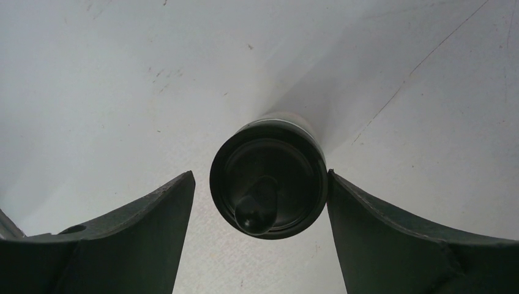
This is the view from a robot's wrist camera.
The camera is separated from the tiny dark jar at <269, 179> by 13 centimetres.
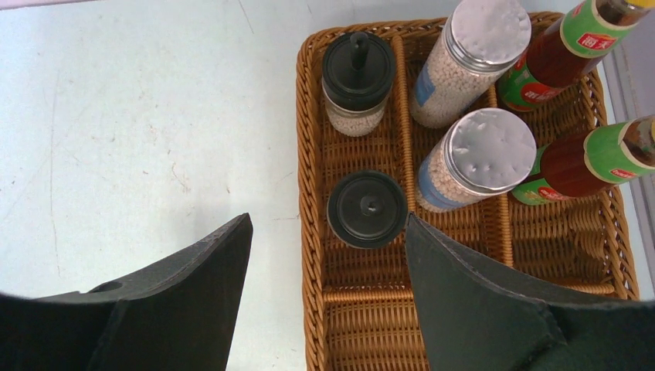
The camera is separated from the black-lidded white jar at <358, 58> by 25 centimetres.
